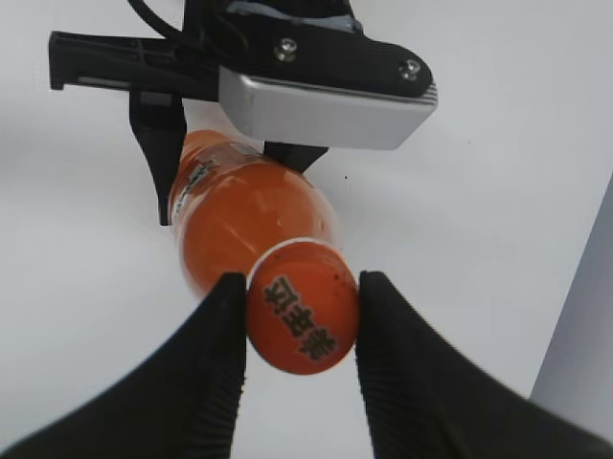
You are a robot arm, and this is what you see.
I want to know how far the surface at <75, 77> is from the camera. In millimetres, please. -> roughly 200 mm
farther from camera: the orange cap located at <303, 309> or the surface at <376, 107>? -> the surface at <376, 107>
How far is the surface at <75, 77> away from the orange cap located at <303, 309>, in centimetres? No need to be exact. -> roughly 15 cm
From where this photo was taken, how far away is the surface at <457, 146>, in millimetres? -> roughly 403 mm
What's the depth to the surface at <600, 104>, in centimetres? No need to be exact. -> roughly 44 cm
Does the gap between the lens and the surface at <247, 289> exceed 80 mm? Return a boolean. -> true
